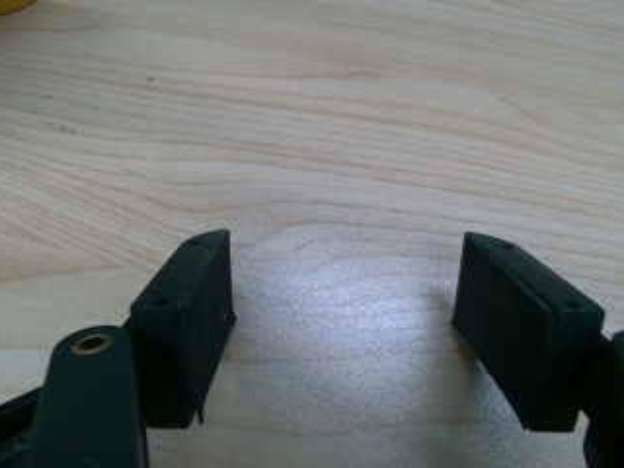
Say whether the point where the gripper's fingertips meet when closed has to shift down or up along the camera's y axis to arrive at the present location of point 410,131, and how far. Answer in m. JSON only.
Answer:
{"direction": "up", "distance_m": 0.040}

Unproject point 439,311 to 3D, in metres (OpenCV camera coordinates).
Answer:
(0.033, 0.020, 0.109)

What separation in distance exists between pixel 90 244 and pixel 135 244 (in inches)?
0.50

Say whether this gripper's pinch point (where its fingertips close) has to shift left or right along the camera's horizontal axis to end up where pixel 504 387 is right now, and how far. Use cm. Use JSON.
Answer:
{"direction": "right", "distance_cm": 2.6}

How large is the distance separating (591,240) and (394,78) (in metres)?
0.08

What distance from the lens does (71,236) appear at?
0.390 ft

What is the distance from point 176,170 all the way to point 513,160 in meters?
0.11

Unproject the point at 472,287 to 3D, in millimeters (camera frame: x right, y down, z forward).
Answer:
(32, 11, 85)

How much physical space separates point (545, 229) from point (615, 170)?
0.04 meters

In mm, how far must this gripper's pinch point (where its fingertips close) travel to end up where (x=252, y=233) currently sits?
27

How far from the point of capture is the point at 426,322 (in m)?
0.11

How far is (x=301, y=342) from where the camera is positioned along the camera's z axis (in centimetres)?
10.5

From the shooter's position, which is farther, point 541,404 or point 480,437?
point 480,437

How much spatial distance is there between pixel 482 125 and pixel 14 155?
153mm

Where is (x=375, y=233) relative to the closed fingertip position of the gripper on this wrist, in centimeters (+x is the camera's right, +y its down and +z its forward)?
(1.0, -0.7, 0.9)

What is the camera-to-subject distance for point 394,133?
14.0cm

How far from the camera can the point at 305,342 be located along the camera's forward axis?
0.344 ft

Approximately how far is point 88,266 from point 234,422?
5.8 cm

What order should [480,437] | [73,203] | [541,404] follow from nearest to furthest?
[541,404] < [480,437] < [73,203]

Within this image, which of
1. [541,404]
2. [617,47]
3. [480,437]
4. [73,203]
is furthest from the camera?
[617,47]

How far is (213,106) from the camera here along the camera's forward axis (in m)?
0.15

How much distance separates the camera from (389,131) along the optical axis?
5.54 inches

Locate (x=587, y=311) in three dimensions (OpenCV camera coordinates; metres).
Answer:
(0.041, 0.011, 0.063)

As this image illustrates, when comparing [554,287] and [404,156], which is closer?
[554,287]

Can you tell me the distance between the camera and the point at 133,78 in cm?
15.2

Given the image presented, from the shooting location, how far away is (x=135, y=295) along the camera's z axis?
0.11 metres
